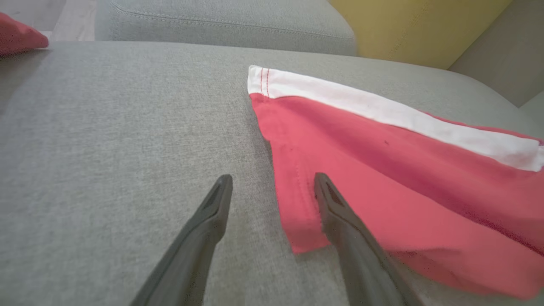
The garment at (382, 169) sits 13.9 centimetres from the camera.
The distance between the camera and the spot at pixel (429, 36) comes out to 47.7 centimetres.
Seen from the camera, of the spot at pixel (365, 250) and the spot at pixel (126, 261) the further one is the spot at pixel (126, 261).
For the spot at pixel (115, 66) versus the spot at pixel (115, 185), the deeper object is the spot at pixel (115, 66).
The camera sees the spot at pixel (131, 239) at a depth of 9.5 centimetres.
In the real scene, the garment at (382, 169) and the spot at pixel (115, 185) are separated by 16.1 centimetres, point to point.
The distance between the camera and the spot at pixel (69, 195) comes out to 9.9 centimetres.
